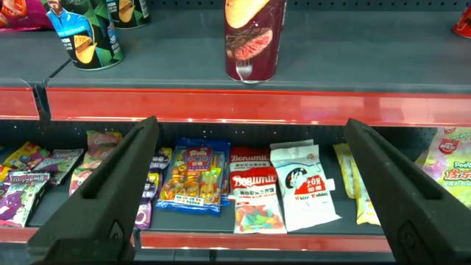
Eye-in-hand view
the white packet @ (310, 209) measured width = 122 millimeters
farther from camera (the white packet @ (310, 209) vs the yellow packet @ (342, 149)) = The yellow packet
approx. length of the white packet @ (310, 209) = 210 millimeters
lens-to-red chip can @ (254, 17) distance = 234 millimeters
